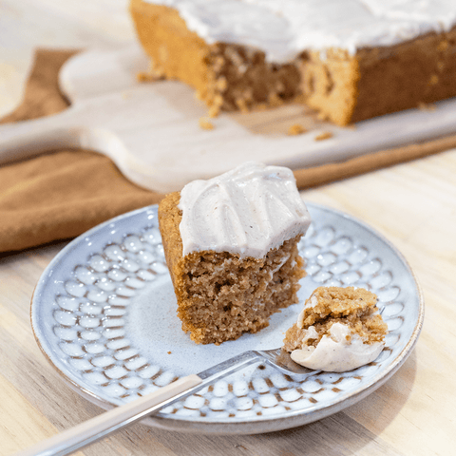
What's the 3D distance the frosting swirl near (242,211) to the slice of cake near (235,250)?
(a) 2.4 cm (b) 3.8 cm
a

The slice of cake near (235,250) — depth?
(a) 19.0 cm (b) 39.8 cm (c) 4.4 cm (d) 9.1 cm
b

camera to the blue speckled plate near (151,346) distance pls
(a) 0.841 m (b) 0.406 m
b

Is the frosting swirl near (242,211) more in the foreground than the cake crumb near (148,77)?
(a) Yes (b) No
a

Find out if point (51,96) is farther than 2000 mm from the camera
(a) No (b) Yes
a

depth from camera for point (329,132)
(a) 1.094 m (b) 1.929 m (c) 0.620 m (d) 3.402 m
c

